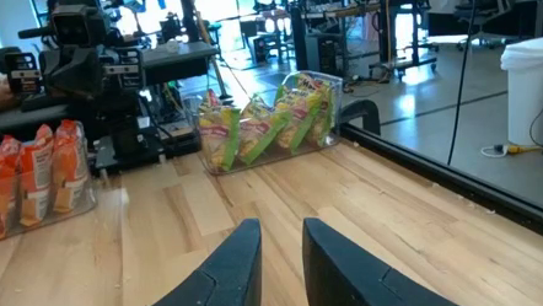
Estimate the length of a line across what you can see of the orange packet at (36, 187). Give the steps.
Physical size: about 13.9 cm
Opposite edges: (36, 132), (36, 223)
Size in the image = 223 - 132 = 91 px
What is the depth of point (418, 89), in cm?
428.6
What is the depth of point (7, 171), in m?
0.542
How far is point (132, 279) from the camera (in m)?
0.417
